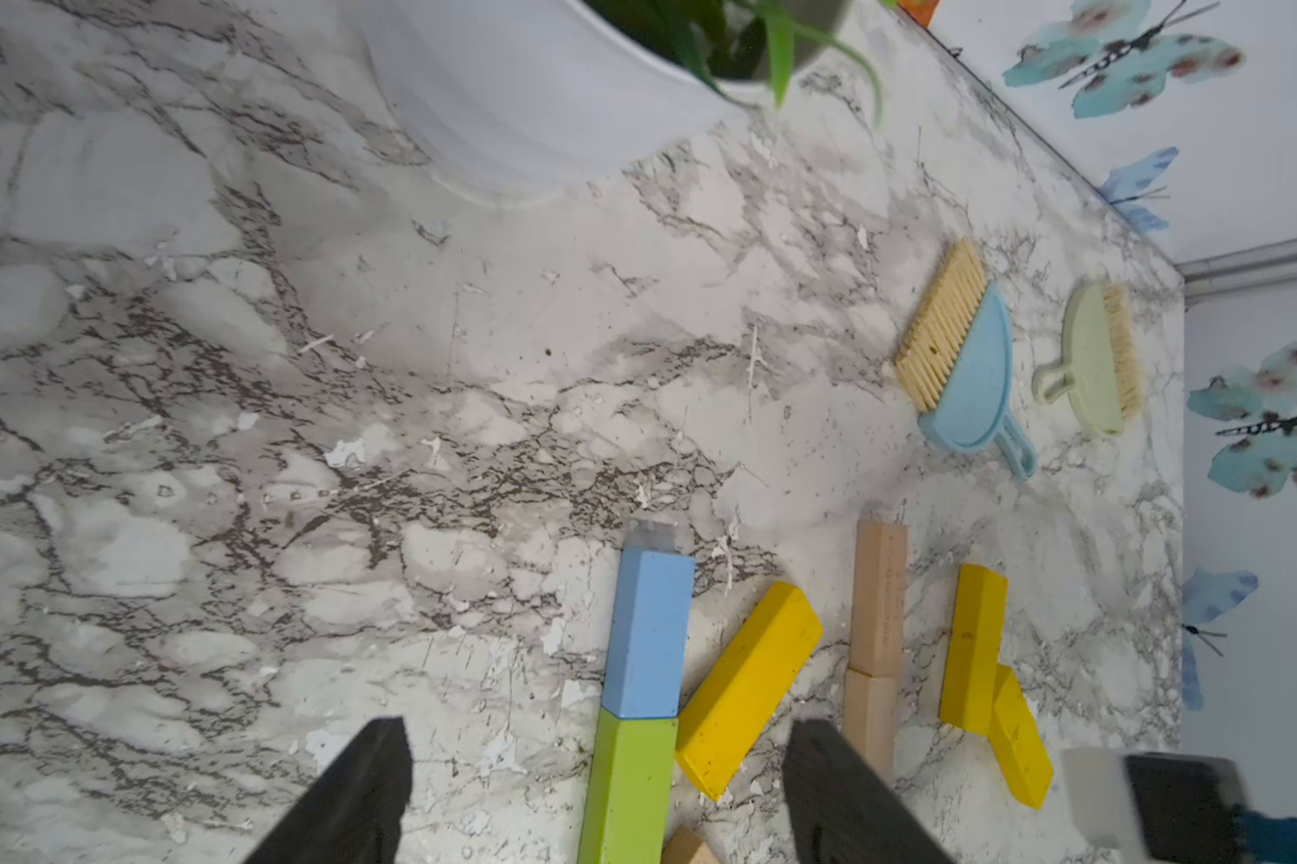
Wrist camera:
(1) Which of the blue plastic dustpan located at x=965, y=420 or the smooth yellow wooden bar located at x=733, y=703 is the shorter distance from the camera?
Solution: The smooth yellow wooden bar is closer to the camera.
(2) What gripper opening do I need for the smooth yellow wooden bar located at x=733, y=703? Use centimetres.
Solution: About 3.3 cm.
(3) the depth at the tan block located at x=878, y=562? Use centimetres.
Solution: Around 31.4 cm.
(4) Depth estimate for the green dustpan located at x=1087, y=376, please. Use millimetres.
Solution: Approximately 469 mm.
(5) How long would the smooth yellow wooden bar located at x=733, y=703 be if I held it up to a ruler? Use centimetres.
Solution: Approximately 9.2 cm.
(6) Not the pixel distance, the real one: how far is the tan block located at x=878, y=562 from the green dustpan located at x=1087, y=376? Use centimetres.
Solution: My estimate is 30.6 cm.
